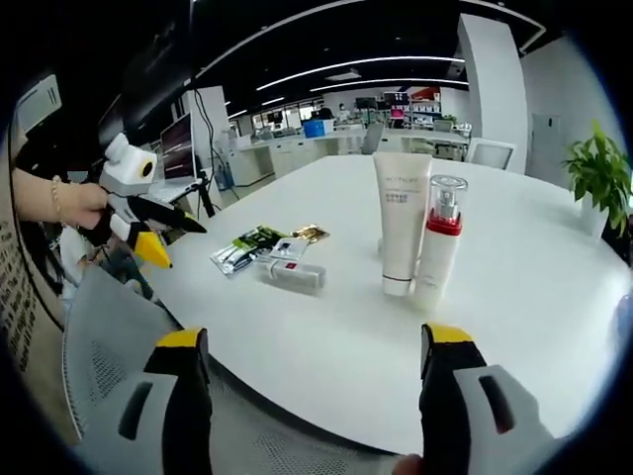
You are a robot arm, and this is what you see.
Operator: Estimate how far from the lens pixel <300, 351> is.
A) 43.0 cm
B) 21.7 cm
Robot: B)
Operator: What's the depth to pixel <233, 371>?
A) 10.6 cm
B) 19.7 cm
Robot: B)
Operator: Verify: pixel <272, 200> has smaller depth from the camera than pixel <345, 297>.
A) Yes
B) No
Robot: B)
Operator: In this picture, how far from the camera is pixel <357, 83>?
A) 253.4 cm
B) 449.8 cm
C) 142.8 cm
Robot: B)
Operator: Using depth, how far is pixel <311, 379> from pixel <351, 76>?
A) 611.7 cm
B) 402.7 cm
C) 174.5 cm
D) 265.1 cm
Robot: A)
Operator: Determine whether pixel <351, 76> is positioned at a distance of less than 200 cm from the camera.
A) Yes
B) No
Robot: B)
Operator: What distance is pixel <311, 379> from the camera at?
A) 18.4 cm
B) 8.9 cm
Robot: A)
